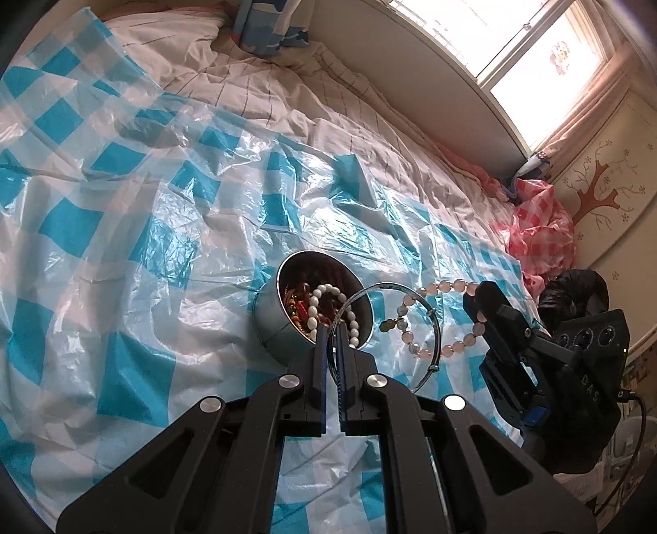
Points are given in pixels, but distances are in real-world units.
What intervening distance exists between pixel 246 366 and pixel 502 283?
2.340 feet

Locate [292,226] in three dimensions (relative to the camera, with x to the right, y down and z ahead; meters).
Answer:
(-0.040, -0.049, 0.294)

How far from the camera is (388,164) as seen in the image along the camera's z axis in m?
0.558

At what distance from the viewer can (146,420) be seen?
10.5 cm

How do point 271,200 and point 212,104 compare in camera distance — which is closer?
point 271,200

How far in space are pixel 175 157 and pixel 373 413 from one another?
31.9 cm

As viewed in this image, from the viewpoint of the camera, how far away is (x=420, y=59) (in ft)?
2.282

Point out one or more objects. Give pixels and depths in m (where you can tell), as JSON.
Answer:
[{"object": "pink checked bag", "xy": [542, 230], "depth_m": 0.852}, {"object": "black bag", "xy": [575, 296]}, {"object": "thin silver bangle", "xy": [436, 329]}, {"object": "bracelet", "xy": [415, 349]}, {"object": "round metal tin", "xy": [274, 321], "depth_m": 0.183}, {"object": "rumpled striped quilt", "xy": [288, 82], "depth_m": 0.581}]

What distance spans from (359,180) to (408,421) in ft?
1.374

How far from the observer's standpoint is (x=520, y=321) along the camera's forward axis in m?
0.109

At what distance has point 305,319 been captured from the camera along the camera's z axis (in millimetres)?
199

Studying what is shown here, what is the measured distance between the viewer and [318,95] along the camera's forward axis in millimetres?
664

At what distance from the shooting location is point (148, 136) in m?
0.234

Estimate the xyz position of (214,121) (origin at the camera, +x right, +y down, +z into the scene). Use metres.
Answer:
(-0.175, -0.229, 0.321)

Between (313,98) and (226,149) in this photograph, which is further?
(313,98)

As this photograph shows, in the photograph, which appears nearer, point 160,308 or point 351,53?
point 160,308

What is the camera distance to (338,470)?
0.526ft

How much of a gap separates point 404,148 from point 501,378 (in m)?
0.681
